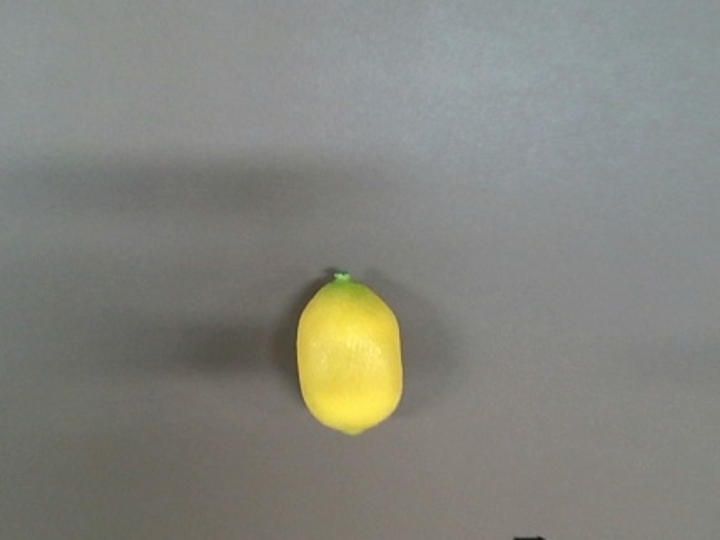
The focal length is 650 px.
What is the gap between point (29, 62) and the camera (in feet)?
1.218

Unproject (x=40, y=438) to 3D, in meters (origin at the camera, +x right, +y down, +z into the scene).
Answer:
(-0.211, 0.112, 0.420)

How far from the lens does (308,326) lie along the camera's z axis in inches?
14.03

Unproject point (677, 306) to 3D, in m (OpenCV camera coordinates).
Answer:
(0.195, 0.023, 0.393)

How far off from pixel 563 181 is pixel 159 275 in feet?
0.811

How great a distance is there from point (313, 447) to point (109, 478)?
0.140 meters

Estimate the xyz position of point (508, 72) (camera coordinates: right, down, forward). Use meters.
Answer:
(0.083, -0.110, 0.367)

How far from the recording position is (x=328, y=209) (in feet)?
1.264

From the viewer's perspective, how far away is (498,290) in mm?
393

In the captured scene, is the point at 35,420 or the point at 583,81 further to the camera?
the point at 35,420

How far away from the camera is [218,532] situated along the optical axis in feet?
1.419

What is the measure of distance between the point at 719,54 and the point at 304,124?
0.234m

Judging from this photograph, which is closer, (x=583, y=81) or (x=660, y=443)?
(x=583, y=81)

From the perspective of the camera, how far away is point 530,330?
39.8 cm

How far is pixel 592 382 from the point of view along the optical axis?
1.326 ft

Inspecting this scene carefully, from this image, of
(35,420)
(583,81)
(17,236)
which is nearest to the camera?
(583,81)

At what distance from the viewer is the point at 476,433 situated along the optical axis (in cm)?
41.3

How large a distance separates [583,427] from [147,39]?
0.351 m

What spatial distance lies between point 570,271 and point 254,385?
0.208 metres

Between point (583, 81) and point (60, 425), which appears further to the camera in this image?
point (60, 425)

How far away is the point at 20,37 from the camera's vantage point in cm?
36.9

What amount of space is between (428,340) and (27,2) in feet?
0.976

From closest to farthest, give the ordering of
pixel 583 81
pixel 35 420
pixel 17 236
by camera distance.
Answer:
pixel 583 81 → pixel 17 236 → pixel 35 420
